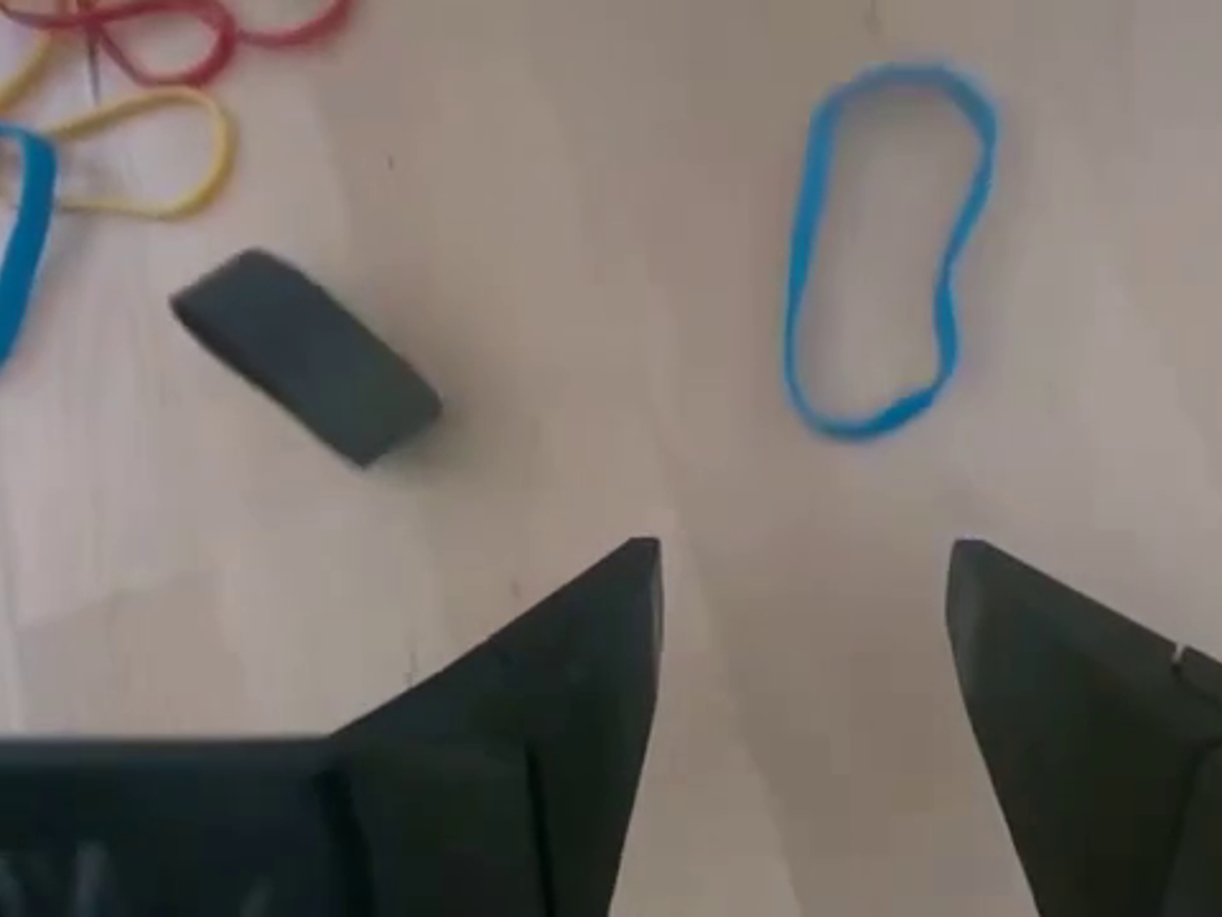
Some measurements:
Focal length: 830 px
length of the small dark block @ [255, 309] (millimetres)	50
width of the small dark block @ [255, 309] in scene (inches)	0.8
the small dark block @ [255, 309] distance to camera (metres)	0.151
